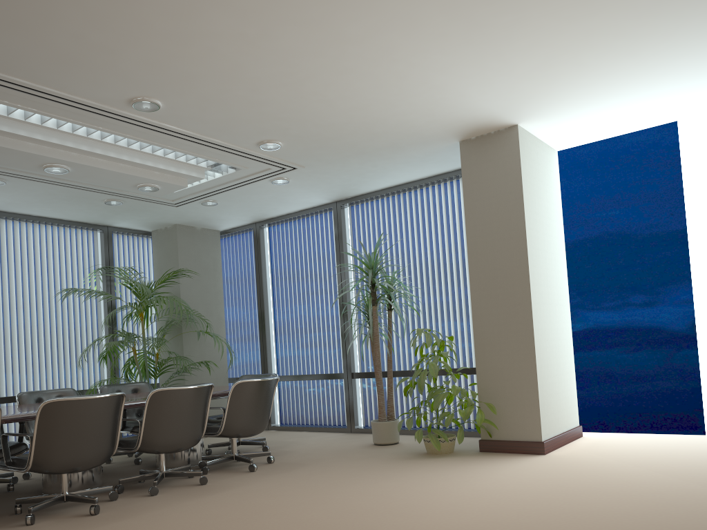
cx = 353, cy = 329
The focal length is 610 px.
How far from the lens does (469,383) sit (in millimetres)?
7004

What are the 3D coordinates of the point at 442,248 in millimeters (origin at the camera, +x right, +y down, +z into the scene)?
(1044, -961, 7166)

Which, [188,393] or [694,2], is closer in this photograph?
[694,2]

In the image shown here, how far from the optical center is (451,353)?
718cm

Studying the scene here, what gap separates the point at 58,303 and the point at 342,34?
5846 millimetres

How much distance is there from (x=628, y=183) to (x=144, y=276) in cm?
2719

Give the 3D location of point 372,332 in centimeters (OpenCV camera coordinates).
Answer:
(21, 3, 659)

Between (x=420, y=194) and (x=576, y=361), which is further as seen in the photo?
(x=576, y=361)

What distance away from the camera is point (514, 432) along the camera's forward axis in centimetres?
568

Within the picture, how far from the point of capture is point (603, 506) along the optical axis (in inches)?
145

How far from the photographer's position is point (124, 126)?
16.6 feet

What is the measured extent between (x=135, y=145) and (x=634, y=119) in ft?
15.2

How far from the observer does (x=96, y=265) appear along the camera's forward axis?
8.47 metres

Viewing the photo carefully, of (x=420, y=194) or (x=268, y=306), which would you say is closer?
(x=420, y=194)

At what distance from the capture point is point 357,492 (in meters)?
4.50

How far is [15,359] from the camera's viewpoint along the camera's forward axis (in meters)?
7.53

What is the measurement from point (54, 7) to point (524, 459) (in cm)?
472

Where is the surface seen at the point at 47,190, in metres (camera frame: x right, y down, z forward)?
(-3.38, -1.54, 6.73)

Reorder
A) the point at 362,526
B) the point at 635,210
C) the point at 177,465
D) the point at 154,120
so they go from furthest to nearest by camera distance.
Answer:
the point at 635,210 → the point at 177,465 → the point at 154,120 → the point at 362,526

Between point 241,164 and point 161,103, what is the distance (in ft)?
5.27

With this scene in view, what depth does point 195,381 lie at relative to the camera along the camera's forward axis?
8.75m

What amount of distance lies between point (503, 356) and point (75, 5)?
430 centimetres

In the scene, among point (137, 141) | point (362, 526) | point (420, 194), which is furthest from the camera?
point (420, 194)
